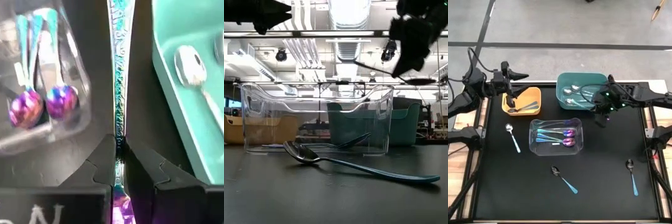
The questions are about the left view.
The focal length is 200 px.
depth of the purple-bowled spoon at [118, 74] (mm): 99
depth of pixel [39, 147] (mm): 278
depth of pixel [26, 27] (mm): 332
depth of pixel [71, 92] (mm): 279
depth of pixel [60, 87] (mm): 279
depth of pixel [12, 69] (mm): 313
